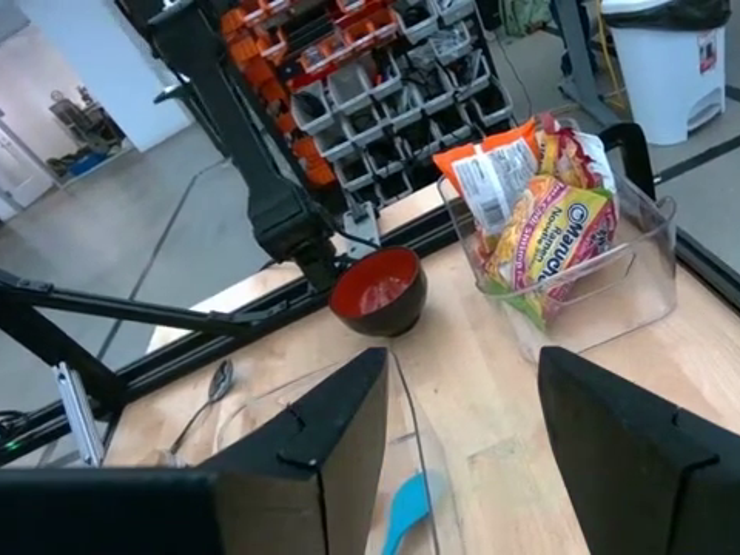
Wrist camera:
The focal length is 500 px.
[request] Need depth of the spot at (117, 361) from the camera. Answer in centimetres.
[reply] 273.8
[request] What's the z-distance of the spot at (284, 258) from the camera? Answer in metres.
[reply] 0.626
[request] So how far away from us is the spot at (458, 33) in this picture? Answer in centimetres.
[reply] 196.6
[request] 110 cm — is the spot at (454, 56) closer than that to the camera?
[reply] no
